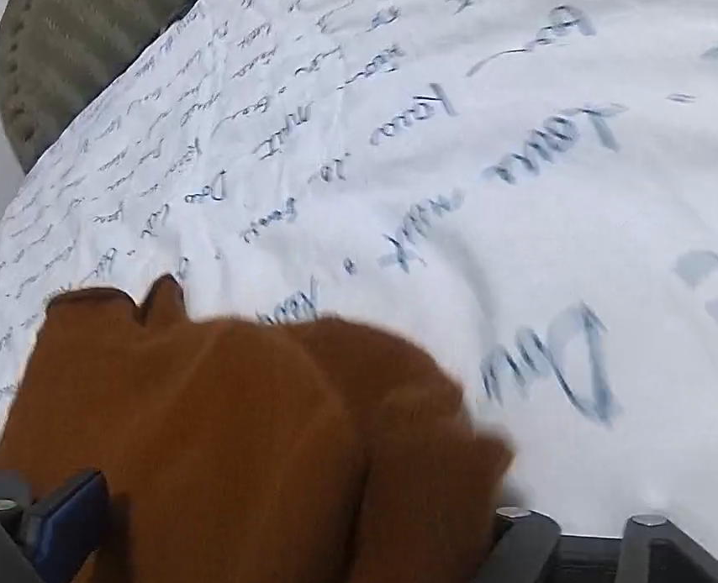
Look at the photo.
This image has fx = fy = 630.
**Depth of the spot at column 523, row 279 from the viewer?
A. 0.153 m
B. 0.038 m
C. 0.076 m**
A

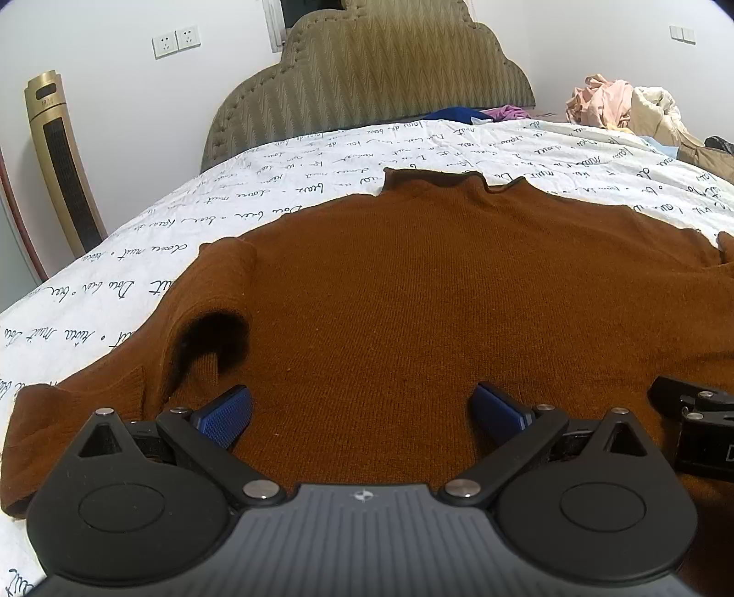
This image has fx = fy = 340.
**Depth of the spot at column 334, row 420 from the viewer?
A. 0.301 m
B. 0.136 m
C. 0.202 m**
B

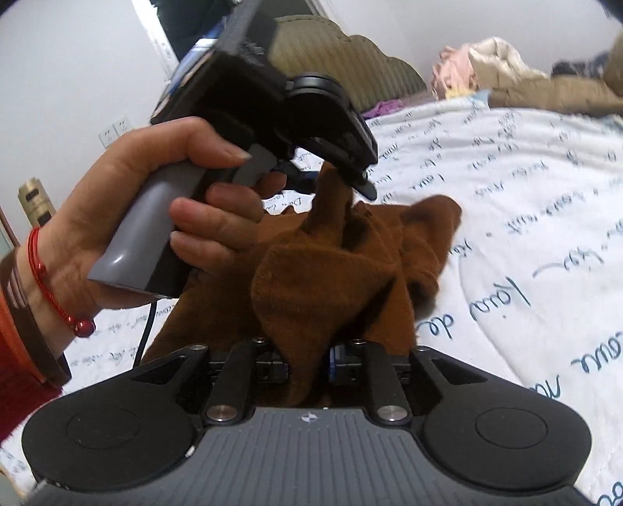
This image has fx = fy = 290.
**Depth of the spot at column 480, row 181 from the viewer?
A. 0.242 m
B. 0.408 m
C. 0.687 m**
A

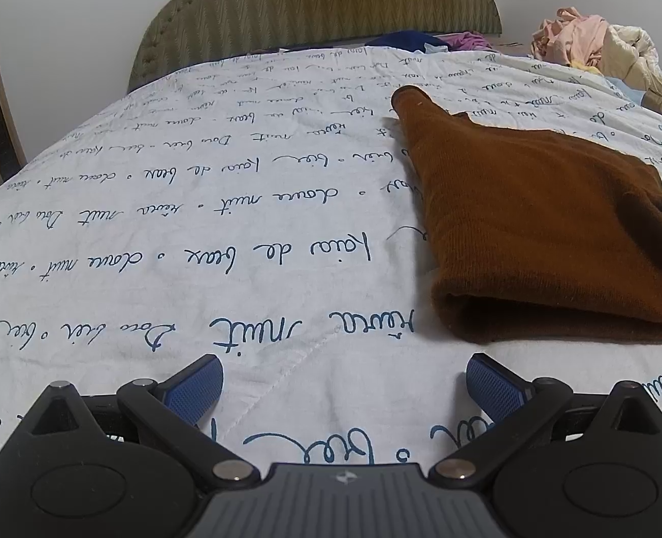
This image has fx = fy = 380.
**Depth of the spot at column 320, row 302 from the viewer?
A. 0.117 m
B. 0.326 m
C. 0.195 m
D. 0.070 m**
C

